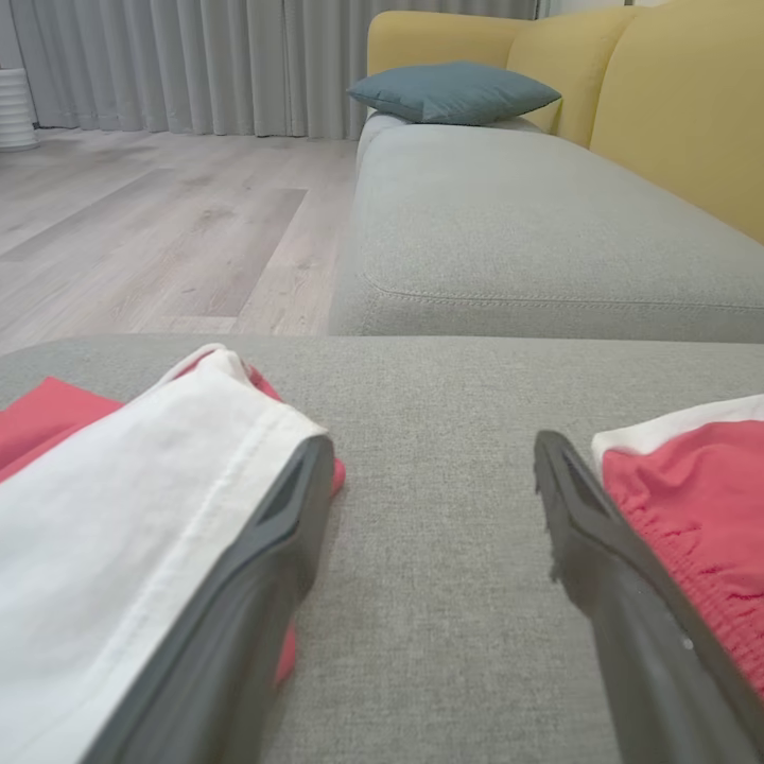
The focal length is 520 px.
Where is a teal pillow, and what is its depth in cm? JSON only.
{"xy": [443, 93], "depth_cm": 140.7}
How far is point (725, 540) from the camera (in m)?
0.142
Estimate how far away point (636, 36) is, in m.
1.180
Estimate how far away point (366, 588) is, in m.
0.172
